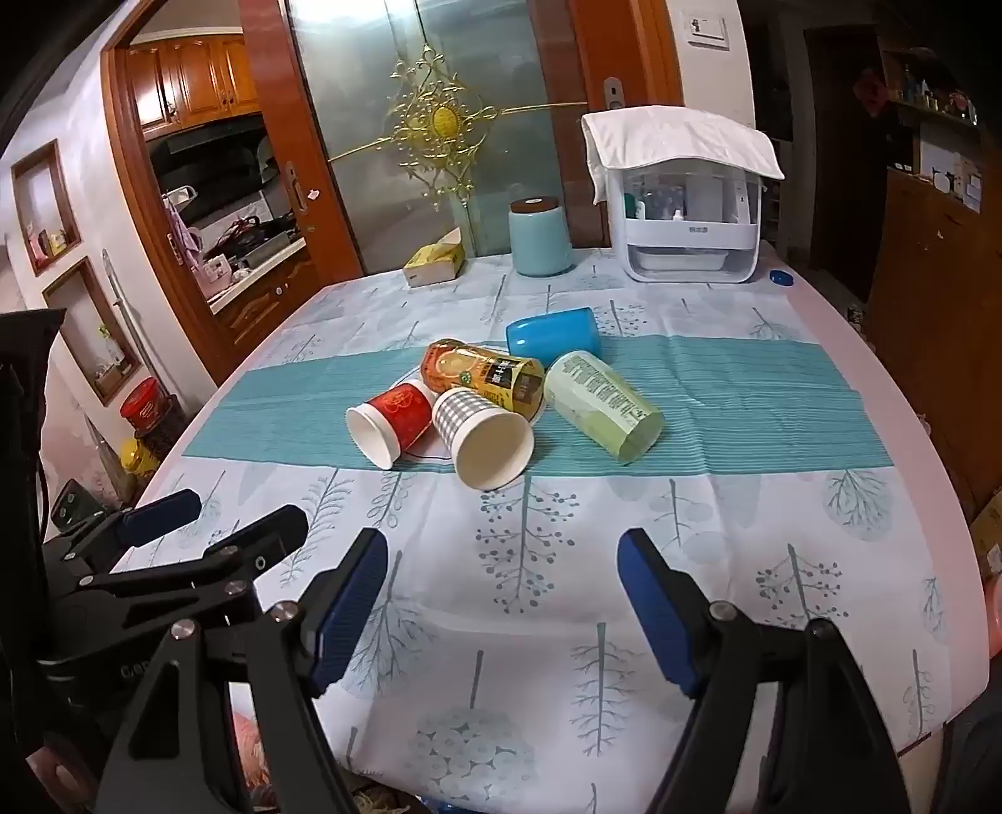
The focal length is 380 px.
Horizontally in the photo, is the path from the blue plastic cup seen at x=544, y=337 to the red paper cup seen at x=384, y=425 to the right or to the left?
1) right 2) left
2)
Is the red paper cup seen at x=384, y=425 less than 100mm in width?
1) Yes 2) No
1)
